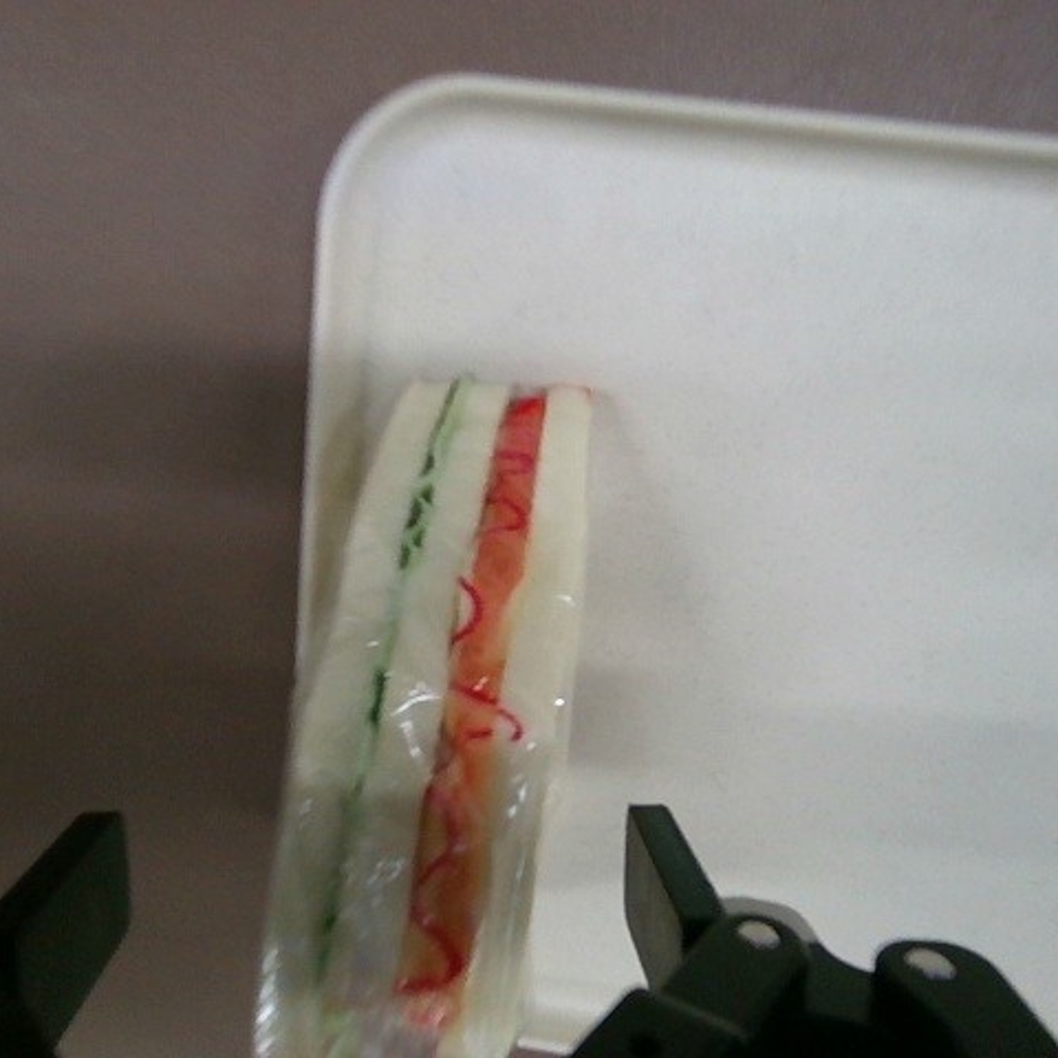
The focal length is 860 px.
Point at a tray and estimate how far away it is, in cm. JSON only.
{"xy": [880, 351], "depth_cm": 20.2}
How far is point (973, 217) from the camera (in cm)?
19.2
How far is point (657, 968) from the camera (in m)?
0.125
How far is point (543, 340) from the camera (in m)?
0.210
